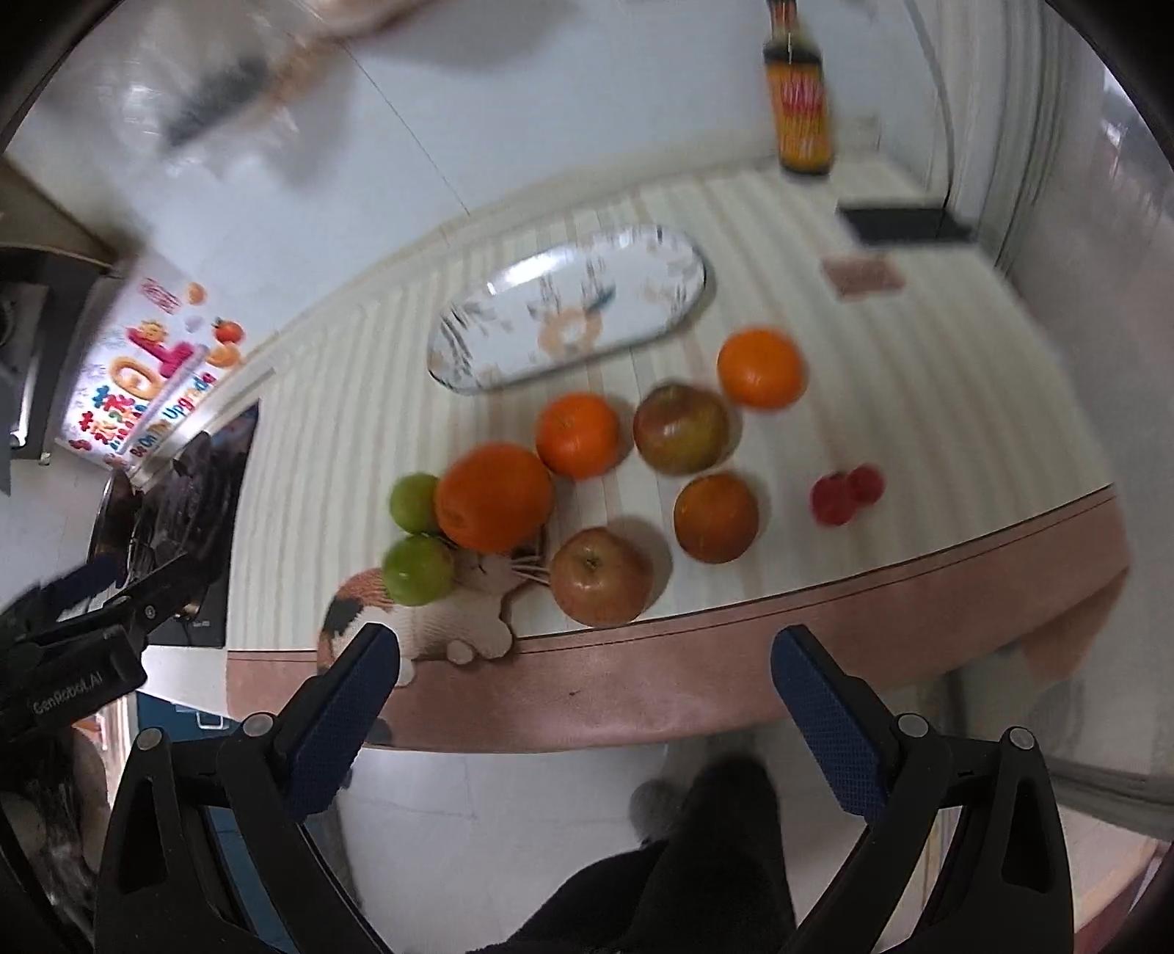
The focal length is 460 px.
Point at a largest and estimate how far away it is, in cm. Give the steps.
Location: (494, 497)
Edges: (448, 536), (542, 463)
Size in pixels = √((542 − 448)² + (536 − 463)²) = 119 px
Actual size ≈ 8.4 cm
Distance = focal length × actual size ÷ size in pixels = 460 × 8.4 ÷ 119 = 32.5 cm
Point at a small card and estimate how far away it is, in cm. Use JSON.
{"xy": [863, 277], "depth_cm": 33.4}
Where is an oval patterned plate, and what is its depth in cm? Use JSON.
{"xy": [569, 315], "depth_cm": 41.3}
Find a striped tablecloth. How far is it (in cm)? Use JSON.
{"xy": [918, 381], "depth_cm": 28.7}
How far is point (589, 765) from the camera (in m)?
0.976
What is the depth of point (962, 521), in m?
0.244
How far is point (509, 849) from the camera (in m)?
0.945
